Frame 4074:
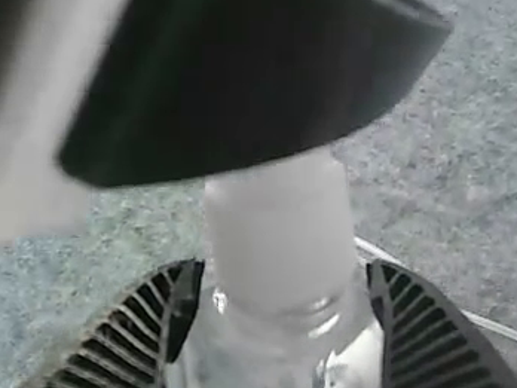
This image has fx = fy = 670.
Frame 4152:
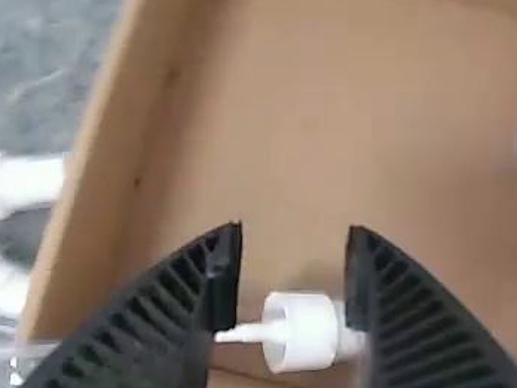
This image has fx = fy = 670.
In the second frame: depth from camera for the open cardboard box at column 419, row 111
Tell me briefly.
It's 9.7 inches away.
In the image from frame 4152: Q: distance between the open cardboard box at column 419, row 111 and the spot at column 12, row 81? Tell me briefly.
About 6.1 inches apart.
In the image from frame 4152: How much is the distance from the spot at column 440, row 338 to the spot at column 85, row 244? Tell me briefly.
5.8 inches
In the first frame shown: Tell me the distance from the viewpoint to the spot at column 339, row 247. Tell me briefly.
4.7 inches from the camera.
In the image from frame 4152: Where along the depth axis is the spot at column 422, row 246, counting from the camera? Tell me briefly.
Depth: 9.4 inches.
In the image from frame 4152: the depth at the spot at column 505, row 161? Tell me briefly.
About 9.5 inches.
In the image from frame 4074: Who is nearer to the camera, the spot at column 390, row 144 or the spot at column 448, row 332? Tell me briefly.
That would be the spot at column 448, row 332.
